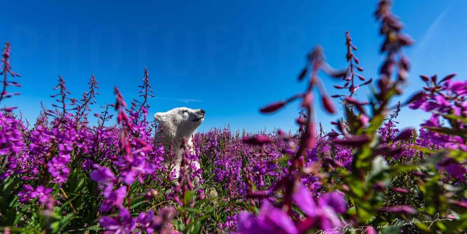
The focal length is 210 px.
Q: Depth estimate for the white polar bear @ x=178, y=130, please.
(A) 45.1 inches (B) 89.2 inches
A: (B) 89.2 inches
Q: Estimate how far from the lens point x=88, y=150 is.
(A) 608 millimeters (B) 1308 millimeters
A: (B) 1308 millimeters
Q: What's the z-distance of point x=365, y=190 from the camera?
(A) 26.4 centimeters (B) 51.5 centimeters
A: (B) 51.5 centimeters
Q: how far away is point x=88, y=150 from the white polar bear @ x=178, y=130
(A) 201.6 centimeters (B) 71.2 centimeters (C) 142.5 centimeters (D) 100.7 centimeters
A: (D) 100.7 centimeters
